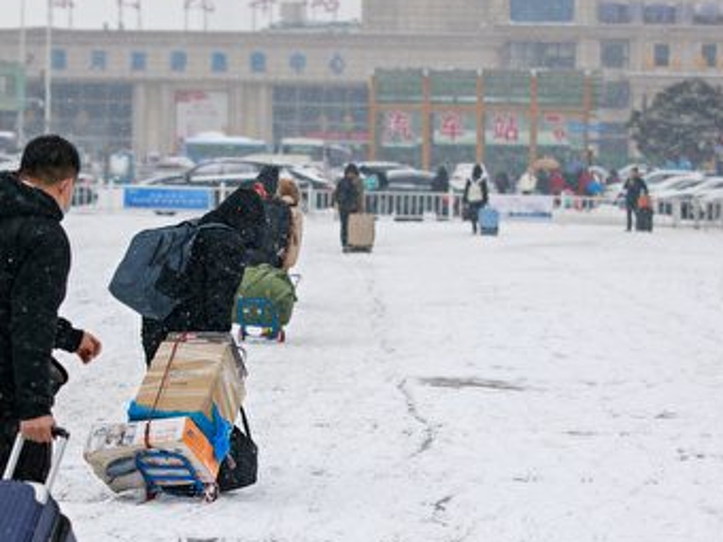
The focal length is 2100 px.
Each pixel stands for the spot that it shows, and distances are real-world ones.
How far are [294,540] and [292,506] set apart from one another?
85cm

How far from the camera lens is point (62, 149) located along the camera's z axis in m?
5.97

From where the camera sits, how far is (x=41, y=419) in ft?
18.8

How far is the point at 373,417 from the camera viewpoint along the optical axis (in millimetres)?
12606

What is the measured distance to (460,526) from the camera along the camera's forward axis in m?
8.82

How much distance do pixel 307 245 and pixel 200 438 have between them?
1051 inches

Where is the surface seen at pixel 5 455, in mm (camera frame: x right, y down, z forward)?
(-1012, 525, 5931)

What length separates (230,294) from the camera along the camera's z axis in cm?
998

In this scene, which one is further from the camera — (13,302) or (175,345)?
(175,345)

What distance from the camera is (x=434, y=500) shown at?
9.51m

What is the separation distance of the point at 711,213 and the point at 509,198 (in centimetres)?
509

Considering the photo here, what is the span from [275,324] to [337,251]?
16518 millimetres

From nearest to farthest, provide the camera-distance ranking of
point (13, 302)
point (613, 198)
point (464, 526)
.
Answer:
point (13, 302) < point (464, 526) < point (613, 198)

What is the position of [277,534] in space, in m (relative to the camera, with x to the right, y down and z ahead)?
(-0.34, 1.08, 8.58)

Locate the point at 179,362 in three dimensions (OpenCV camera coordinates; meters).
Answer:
(-0.81, 0.41, 9.32)

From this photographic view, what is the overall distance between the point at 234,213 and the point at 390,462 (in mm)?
1510

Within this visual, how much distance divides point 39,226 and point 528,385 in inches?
355

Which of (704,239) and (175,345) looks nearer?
(175,345)

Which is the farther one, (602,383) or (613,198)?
(613,198)

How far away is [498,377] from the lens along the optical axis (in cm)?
1505

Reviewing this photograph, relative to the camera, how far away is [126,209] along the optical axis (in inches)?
2000

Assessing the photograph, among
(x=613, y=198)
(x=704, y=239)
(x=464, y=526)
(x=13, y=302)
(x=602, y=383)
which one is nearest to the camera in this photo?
(x=13, y=302)

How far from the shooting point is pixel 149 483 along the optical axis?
30.6ft
